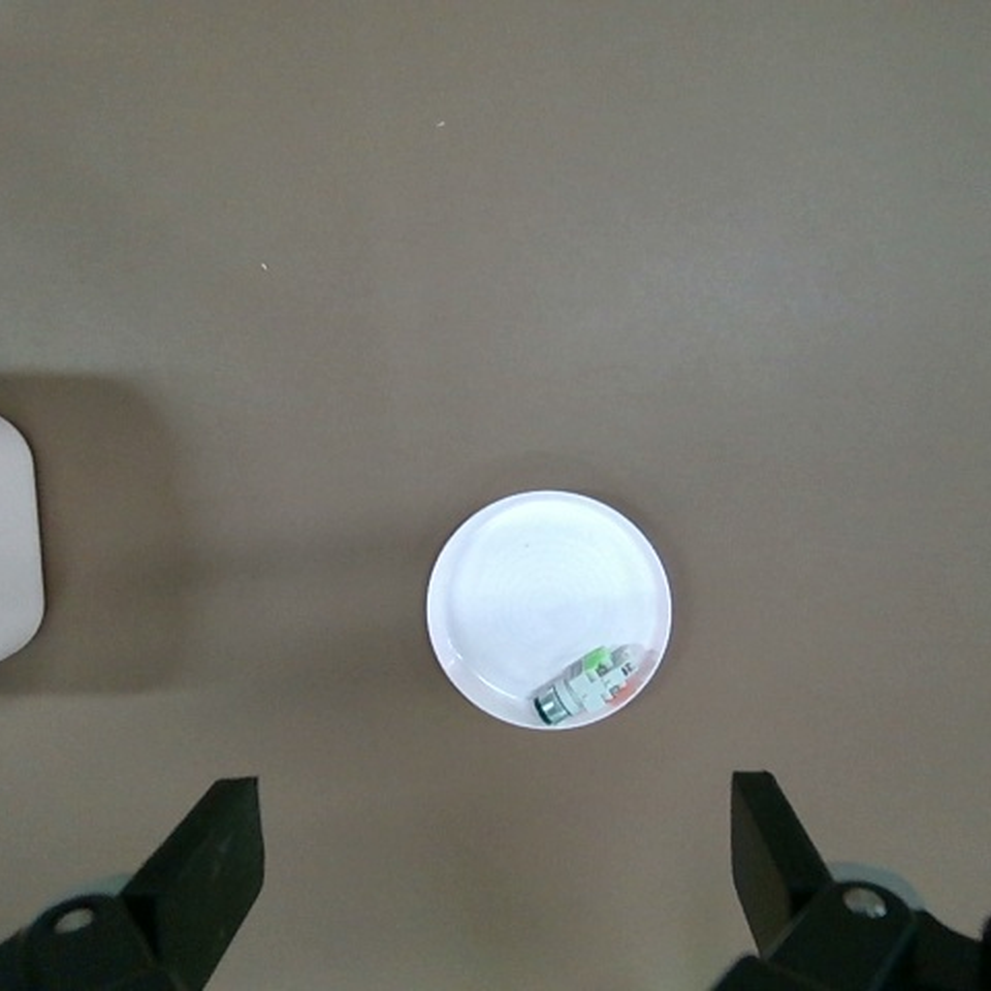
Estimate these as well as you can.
(1) If the end effector travels 0.3 m straight along where it's pointed, does it stop short of the small white plate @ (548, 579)?
Solution: yes
(2) Side offset from my fingertips to the small white plate in m?
Solution: right: 0.014 m
